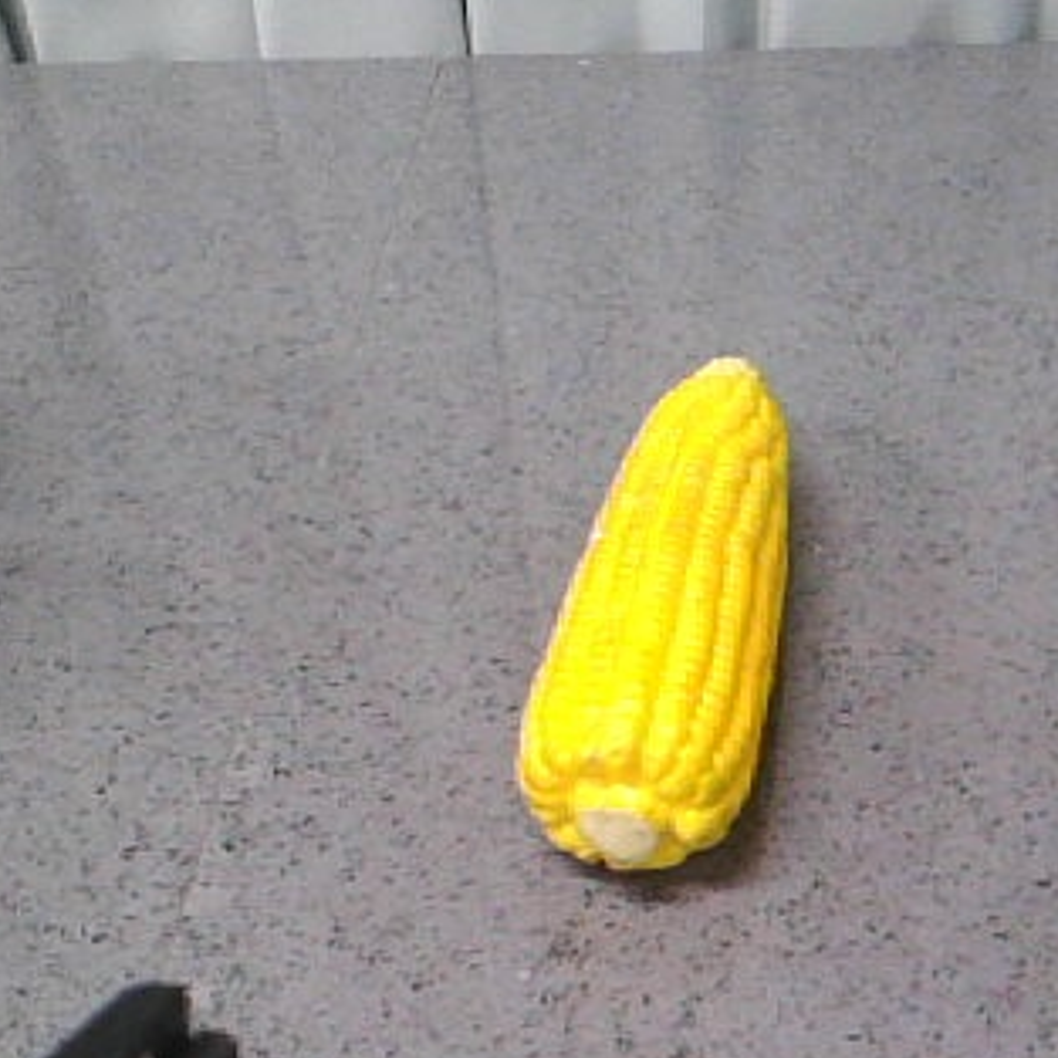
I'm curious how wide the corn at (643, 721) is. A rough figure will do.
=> 5 centimetres
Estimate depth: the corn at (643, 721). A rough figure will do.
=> 34 centimetres
